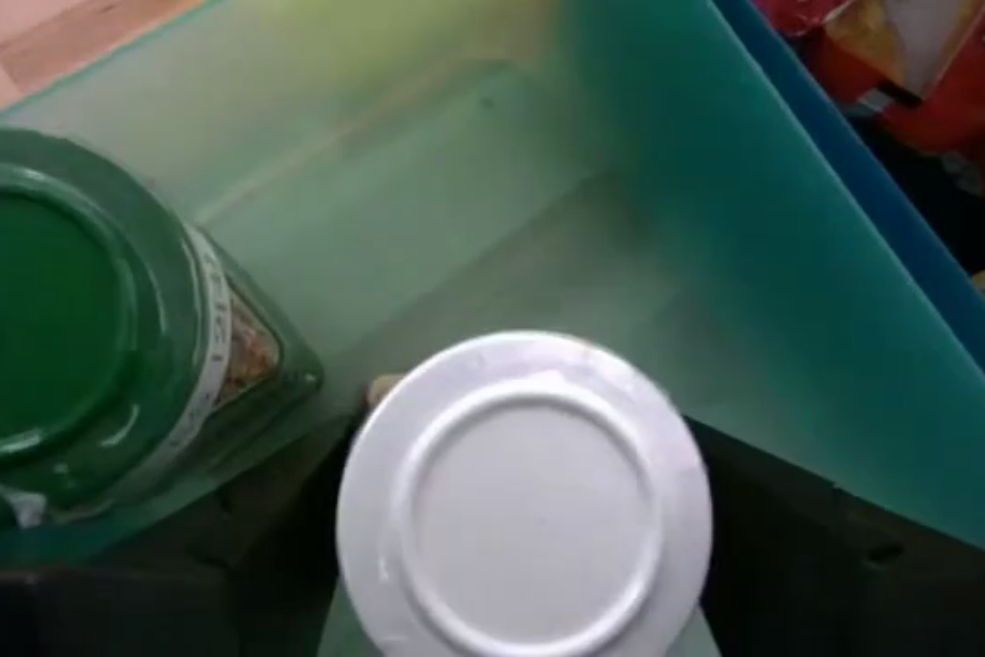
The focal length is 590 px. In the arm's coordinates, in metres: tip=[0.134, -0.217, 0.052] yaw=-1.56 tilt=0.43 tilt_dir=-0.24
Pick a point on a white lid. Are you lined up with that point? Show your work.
White lid: pixel (524, 493)
Going straight down, the gripper lands at: (506, 437)
Error right in the picture ≈ -0.005 m (measured parallel to the ground, though from here the point appears right of the landing spot)
Error up in the picture ≈ -0.003 m
Picture right, in the arm's axes = (cos(yaw), sin(yaw)) = (cos(-1.56), sin(-1.56)) = (0.011, -1.000)
Picture up, in the arm's axes = (-sin(yaw), cos(yaw)) = (1.000, 0.011)
Move = error right * picture right + error up * picture up = -0.005 * (0.011, -1.000) + (-0.003) * (1.000, 0.011) = (-0.003, 0.005) m
Goal = tip + move = (0.134, -0.217) + (-0.003, 0.005) = (0.131, -0.212) m
Distance to move = sqrt((-0.003)^2 + 0.005^2) = 0.006 m
Lined up (within 0.02 m)? 0.006 < 0.02, so yes
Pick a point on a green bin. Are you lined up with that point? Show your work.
Green bin: pixel (466, 201)
Going straight down, the gripper lands at: (506, 437)
Error right in the picture ≈ 0.003 m
Error up in the picture ≈ 0.065 m
Picture right, in the arm's axes = (cos(yaw), sin(yaw)) = (cos(-1.56), sin(-1.56)) = (0.011, -1.000)
Picture up, in the arm's axes = (-sin(yaw), cos(yaw)) = (1.000, 0.011)
Move = error right * picture right + error up * picture up = 0.003 * (0.011, -1.000) + 0.065 * (1.000, 0.011) = (0.065, -0.002) m
Goal = tip + move = (0.134, -0.217) + (0.065, -0.002) = (0.199, -0.219) m
Distance to move = sqrt(0.065^2 + (-0.002)^2) = 0.065 m
Lined up (within 0.02 m)? 0.065 >= 0.02, so no
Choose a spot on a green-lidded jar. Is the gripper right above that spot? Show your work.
Green-lidded jar: pixel (19, 312)
Going straight down, the gripper lands at: (506, 437)
Error right in the picture ≈ -0.062 m
Error up in the picture ≈ 0.019 m
Picture right, in the arm's axes = (cos(yaw), sin(yaw)) = (cos(-1.56), sin(-1.56)) = (0.011, -1.000)
Picture up, in the arm's axes = (-sin(yaw), cos(yaw)) = (1.000, 0.011)
Move = error right * picture right + error up * picture up = -0.062 * (0.011, -1.000) + 0.019 * (1.000, 0.011) = (0.018, 0.062) m
Goal = tip + move = (0.134, -0.217) + (0.018, 0.062) = (0.152, -0.155) m
Distance to move = sqrt(0.018^2 + 0.062^2) = 0.065 m
Lined up (within 0.02 m)? 0.065 >= 0.02, so no
